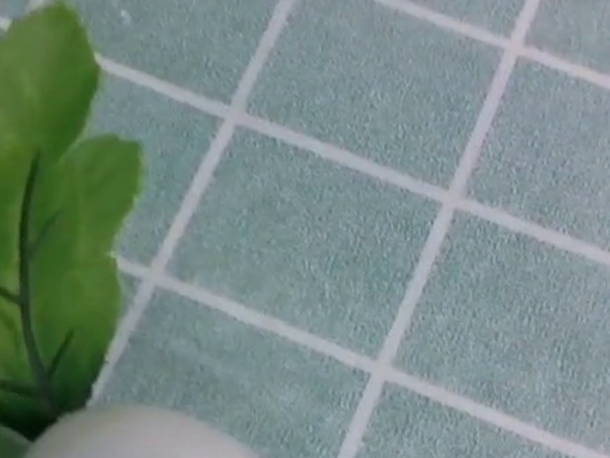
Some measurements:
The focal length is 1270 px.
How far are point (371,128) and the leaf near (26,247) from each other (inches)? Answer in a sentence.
The estimated distance from the leaf near (26,247) to point (371,128) is 3.3 in.
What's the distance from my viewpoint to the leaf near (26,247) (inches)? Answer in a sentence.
The estimated depth of the leaf near (26,247) from the camera is 7.9 in.
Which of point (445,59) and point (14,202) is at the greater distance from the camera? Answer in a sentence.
In terms of distance to the camera, between point (445,59) and point (14,202) the larger belongs to point (445,59).
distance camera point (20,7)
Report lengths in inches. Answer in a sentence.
Point (20,7) lies at roughly 10.4 in from the camera.
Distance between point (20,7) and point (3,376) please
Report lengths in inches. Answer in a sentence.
The distance of point (20,7) from point (3,376) is about 3.9 in.
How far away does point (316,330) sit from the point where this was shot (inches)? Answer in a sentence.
The image puts point (316,330) at a depth of 9.4 in.
